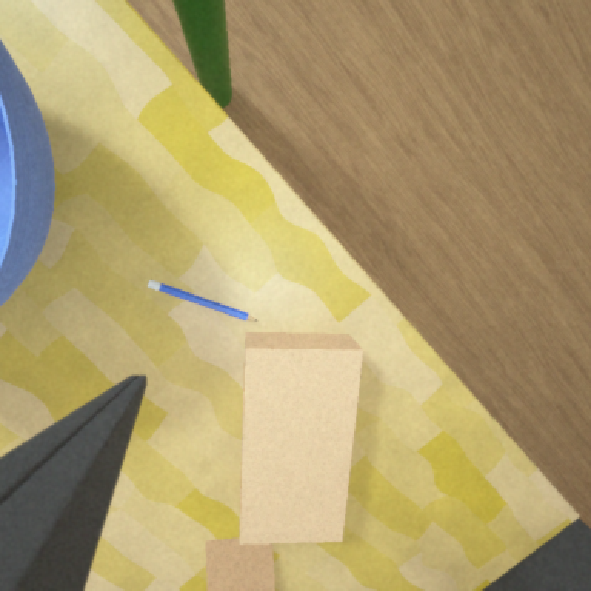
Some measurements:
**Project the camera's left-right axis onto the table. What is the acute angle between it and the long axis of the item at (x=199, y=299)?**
About 22 deg.

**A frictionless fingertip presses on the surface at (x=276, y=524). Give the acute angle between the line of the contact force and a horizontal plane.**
About 90 deg.

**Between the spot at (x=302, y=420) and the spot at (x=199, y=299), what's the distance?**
About 6.0 in.

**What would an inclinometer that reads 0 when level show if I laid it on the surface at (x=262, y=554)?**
About 18 deg.

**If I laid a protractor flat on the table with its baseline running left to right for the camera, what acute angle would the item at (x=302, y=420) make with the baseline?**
About 86 deg.

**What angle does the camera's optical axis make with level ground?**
About 74 deg.

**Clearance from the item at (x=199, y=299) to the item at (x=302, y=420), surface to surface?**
About 0.5 in.

